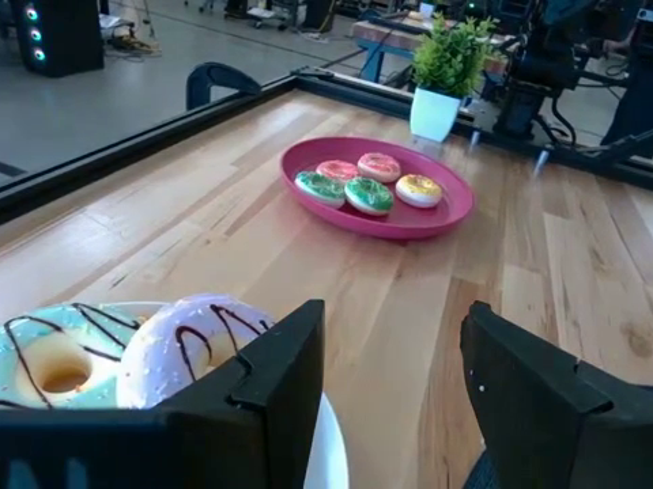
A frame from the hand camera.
Judging by eye, the lilac-iced donut at (204, 326) is 14.7 centimetres from the camera.
To line the gripper up with the blue donut at (41, 364), it should move 12.8 centimetres left and 3.9 centimetres down.
The left-right offset of the lilac-iced donut at (204, 326) with respect to the end effector is 6.3 centimetres left.
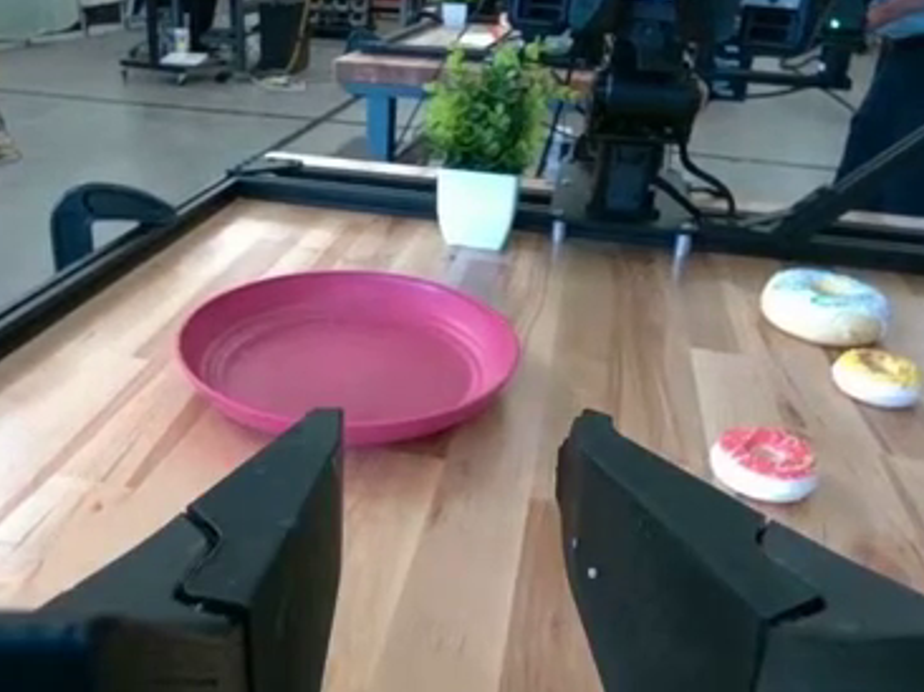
Judging by eye, the red plate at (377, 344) is 52.5 centimetres from the camera.
The left-right offset of the red plate with respect to the end effector is 2.2 centimetres left.
